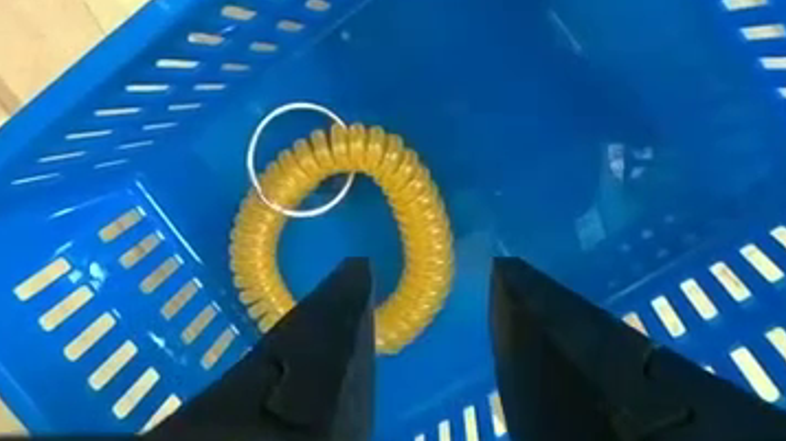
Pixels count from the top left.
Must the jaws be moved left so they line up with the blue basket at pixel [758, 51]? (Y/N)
N
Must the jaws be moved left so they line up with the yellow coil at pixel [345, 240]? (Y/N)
Y
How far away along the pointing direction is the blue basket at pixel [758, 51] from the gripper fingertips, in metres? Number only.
0.042
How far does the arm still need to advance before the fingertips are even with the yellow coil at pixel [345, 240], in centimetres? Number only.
5.2
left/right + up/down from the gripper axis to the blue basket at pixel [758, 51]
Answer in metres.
0.064 to the right; 0.027 up
